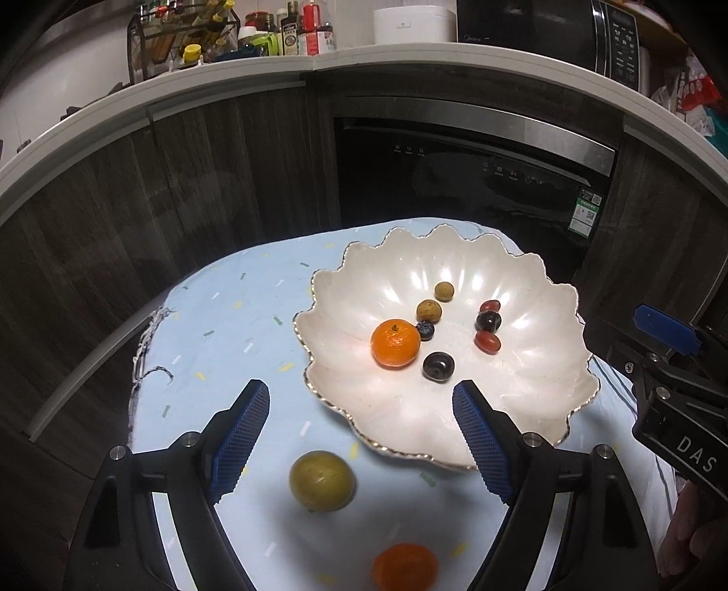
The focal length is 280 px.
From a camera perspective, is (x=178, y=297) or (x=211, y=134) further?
(x=211, y=134)

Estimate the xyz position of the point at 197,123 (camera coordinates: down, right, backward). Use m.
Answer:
(-0.334, -0.292, -0.356)

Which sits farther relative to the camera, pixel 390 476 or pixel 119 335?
pixel 119 335

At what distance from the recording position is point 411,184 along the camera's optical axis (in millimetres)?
558

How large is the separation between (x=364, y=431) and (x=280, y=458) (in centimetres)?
9.6

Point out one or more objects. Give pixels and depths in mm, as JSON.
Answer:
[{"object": "green fruit", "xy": [322, 481], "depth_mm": 162}, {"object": "scalloped bowl", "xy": [537, 409], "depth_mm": 202}, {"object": "mandarin", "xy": [395, 342], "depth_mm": 250}]

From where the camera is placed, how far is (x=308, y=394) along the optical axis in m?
0.256

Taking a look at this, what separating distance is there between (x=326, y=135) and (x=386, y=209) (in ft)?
0.807

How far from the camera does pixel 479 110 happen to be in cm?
36.3

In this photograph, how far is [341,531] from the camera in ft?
0.537

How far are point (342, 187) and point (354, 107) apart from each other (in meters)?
0.222

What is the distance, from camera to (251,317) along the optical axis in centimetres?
33.2

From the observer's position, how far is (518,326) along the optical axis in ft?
0.936

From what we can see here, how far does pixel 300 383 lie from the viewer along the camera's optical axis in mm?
265

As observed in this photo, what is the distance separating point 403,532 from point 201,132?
2.047 ft

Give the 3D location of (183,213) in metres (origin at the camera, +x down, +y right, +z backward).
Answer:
(-0.179, -0.332, -0.428)

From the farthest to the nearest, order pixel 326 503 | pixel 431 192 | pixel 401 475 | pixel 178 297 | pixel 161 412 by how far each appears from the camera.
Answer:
pixel 431 192 → pixel 178 297 → pixel 161 412 → pixel 401 475 → pixel 326 503

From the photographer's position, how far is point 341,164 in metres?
0.633
